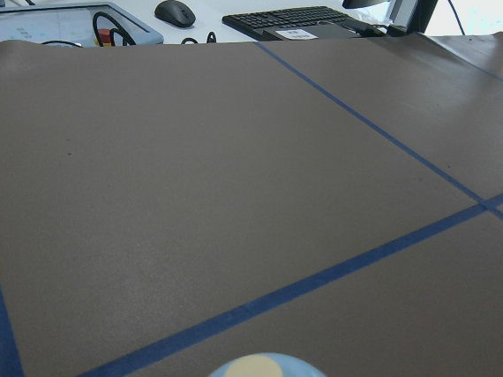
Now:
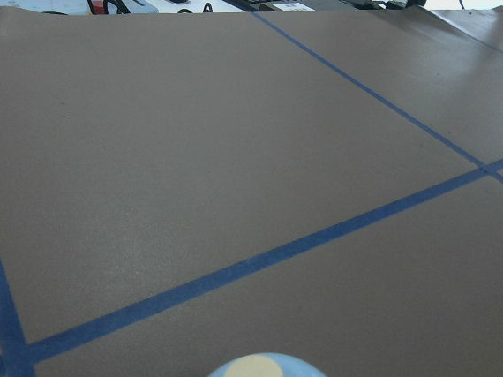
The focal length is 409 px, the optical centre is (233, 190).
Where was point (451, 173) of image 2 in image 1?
[450, 209]
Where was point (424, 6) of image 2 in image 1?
[425, 33]
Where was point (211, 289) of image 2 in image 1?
[211, 334]
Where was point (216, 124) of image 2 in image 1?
[218, 159]
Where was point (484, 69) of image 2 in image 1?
[484, 98]
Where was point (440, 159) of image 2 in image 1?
[439, 194]
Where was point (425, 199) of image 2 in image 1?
[424, 238]
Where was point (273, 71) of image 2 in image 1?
[274, 103]
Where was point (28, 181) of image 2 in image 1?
[34, 222]
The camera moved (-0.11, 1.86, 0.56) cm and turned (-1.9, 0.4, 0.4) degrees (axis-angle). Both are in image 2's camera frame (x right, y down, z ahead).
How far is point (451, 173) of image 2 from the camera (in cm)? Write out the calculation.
Same point in image 1: (450, 209)
Lens distortion: small
Corrected for the turn = (450, 209) rotated by (1.9, -0.4, -0.4) degrees = (446, 194)
Disparity in y = 194 - 173 = 21 px
Pixels from centre = 194 - 190 = 4 px
Depth = (focal length * move down - pixels from centre * move ahead) / disparity = (409 * 1.86 - 4 * 0.56) / 21 = (760.74 - 2.24) / 21 = 758.5 / 21 = 36.1 cm
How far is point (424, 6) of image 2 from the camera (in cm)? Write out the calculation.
Same point in image 1: (425, 33)
Lens distortion: small
Corrected for the turn = (425, 33) rotated by (1.9, -0.4, -0.4) degrees = (423, 16)
Disparity in y = 16 - 6 = 10 px
Pixels from centre = 16 - 190 = -174 px
Depth = (focal length * move down - pixels from centre * move ahead) / disparity = (409 * 1.86 - (-174) * 0.56) / 10 = (760.74 - (-97.44)) / 10 = 858.18 / 10 = 85.8 cm
